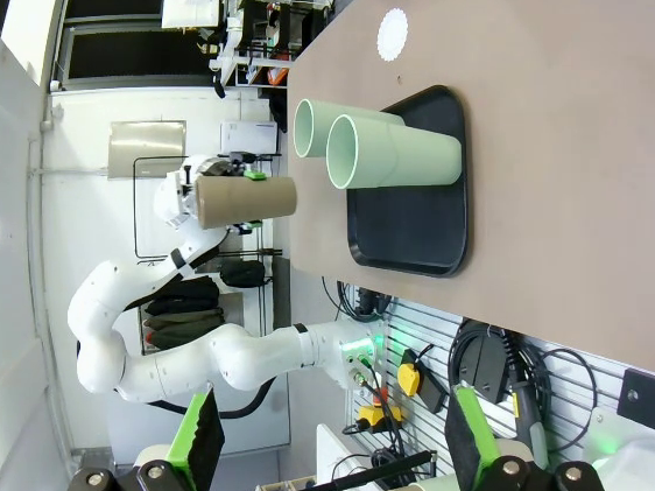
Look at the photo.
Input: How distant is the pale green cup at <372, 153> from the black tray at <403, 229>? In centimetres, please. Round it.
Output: 23 cm
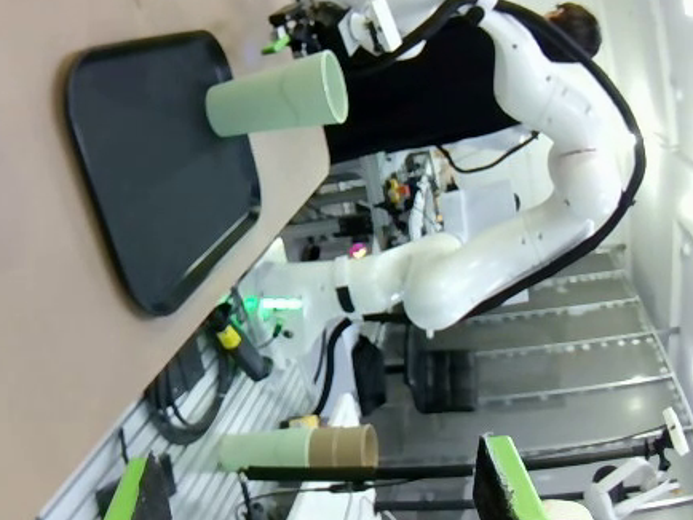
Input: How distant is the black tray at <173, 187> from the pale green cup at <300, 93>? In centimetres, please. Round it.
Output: 18 cm
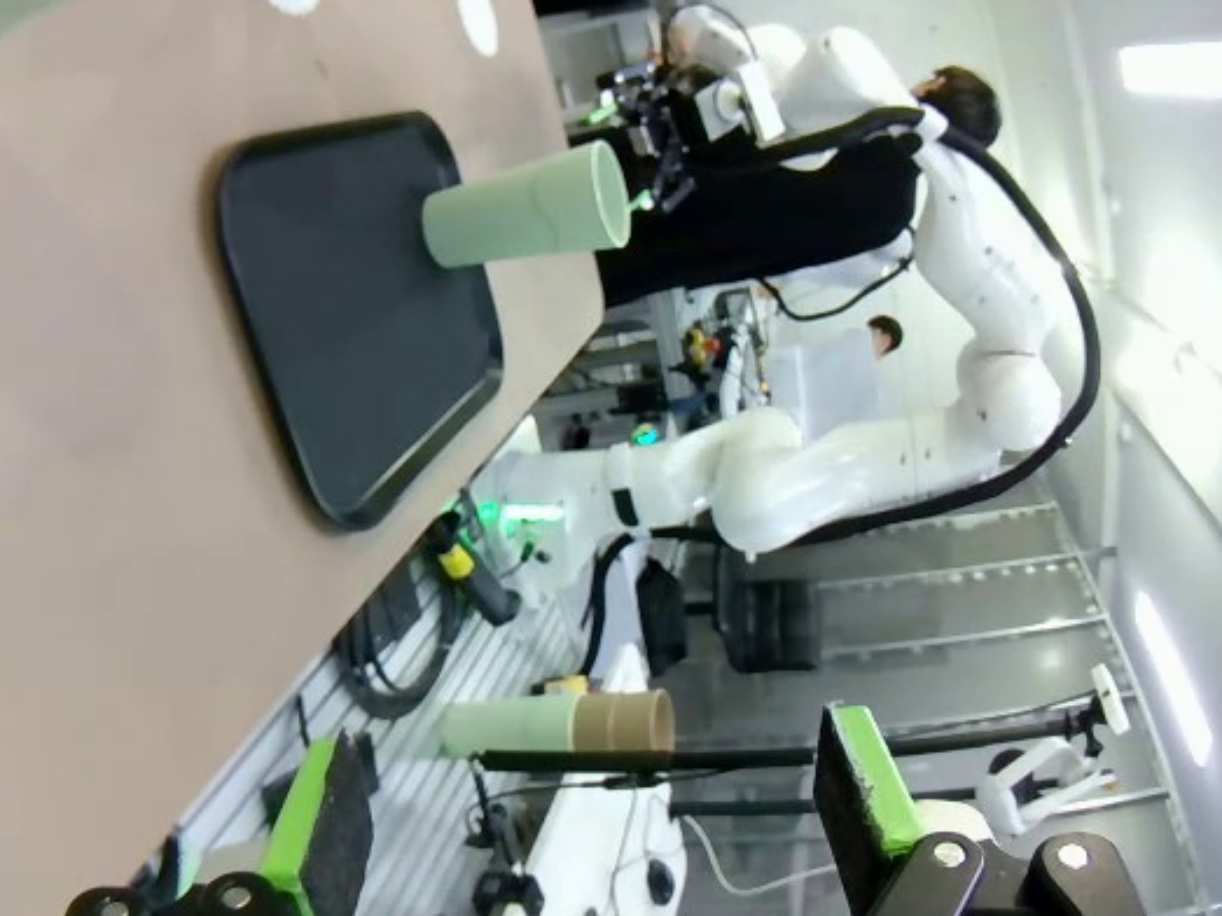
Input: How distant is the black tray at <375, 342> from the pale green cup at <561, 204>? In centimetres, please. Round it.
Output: 18 cm
